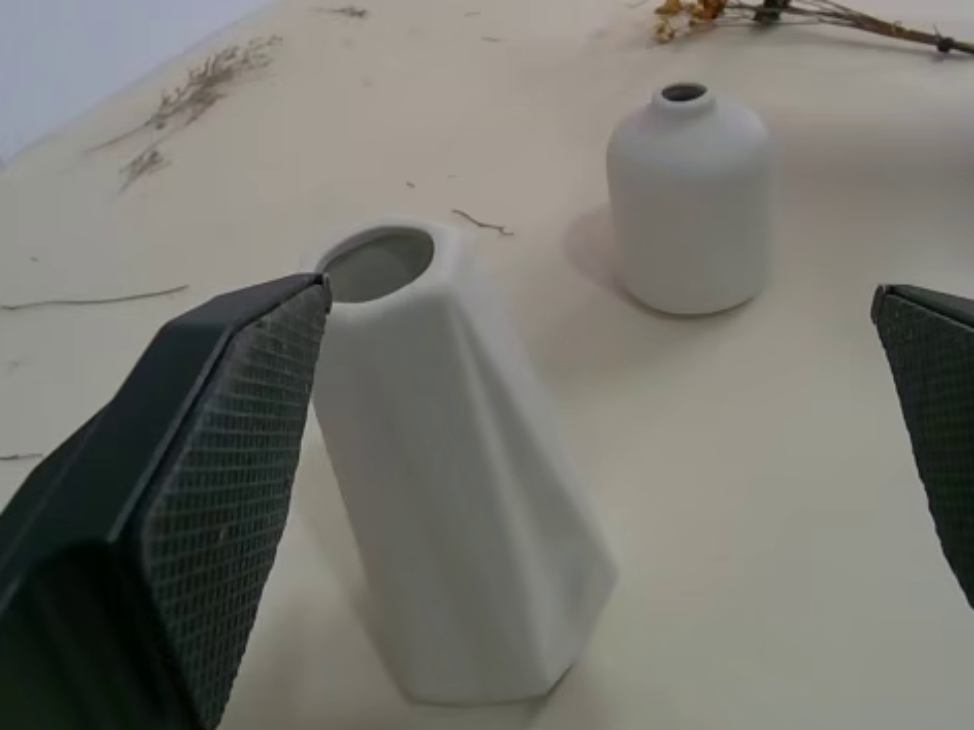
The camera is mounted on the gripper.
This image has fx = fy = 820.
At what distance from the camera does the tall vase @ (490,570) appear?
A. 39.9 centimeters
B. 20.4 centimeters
B.
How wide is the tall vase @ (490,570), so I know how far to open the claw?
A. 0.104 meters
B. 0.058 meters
B.
